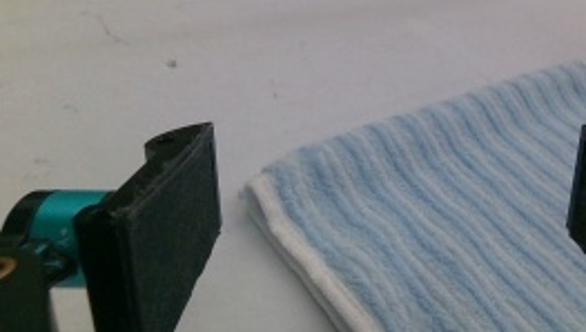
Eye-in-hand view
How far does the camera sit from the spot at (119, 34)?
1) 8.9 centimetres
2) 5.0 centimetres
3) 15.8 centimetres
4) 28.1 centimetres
4
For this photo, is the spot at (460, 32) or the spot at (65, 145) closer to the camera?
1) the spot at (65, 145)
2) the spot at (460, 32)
1
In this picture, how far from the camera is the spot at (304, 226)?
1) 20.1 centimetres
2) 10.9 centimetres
1
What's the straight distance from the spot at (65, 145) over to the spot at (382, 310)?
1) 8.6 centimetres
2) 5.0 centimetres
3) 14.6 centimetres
3
